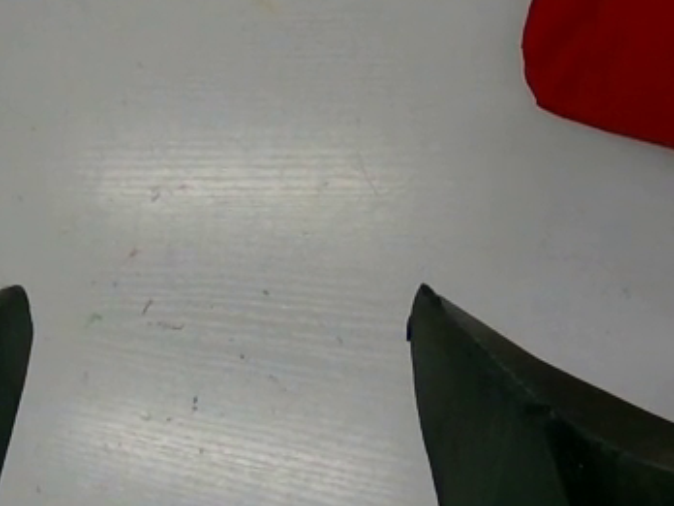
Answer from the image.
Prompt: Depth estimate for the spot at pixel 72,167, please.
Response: The spot at pixel 72,167 sits about 15.0 inches away.

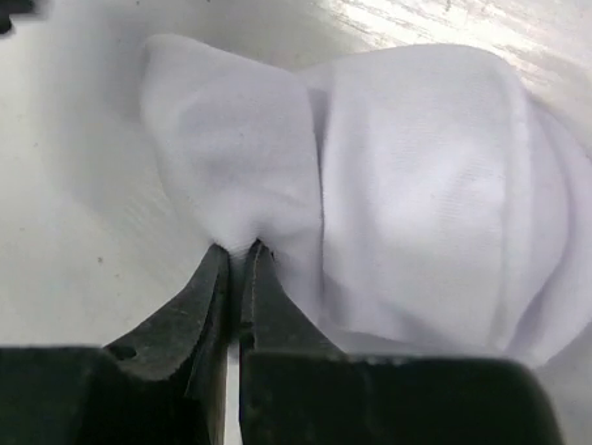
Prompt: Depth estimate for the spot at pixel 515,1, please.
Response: The spot at pixel 515,1 sits about 5.2 inches away.

